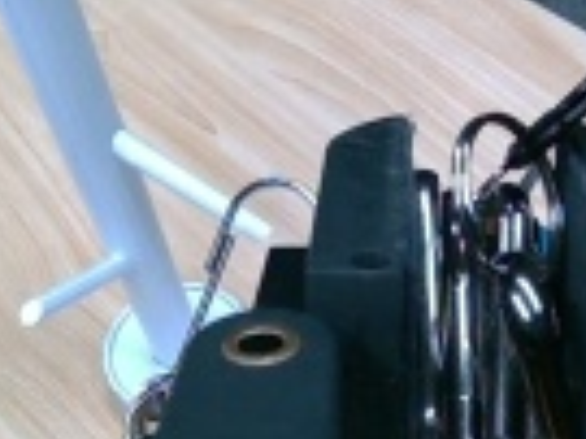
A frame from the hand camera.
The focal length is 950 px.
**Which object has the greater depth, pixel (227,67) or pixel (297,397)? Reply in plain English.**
Pixel (227,67) is the more distant one.

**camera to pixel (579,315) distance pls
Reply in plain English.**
I'd estimate 8.8 centimeters.

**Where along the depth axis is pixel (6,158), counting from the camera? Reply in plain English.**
Pixel (6,158) sits about 47.8 centimeters away.

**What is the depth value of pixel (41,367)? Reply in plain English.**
Pixel (41,367) sits about 40.4 centimeters away.

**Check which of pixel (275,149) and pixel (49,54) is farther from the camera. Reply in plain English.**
Pixel (275,149) is the more distant one.

